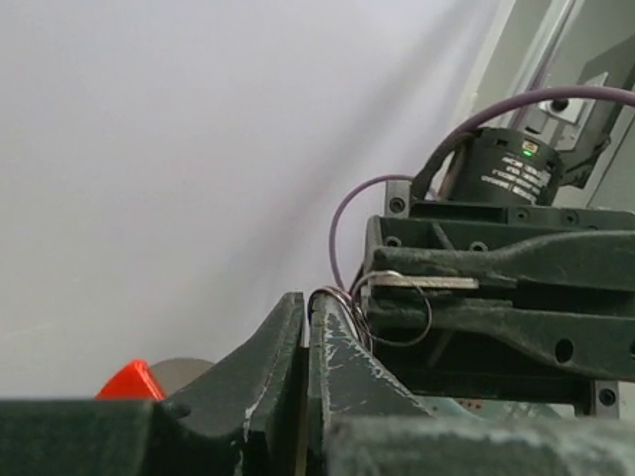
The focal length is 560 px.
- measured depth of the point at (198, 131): 68.7 centimetres
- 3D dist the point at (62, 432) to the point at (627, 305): 18.5 centimetres
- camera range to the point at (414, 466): 3.3 centimetres
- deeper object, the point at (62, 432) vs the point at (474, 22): the point at (474, 22)
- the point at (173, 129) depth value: 67.4 centimetres
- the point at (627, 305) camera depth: 17.9 centimetres
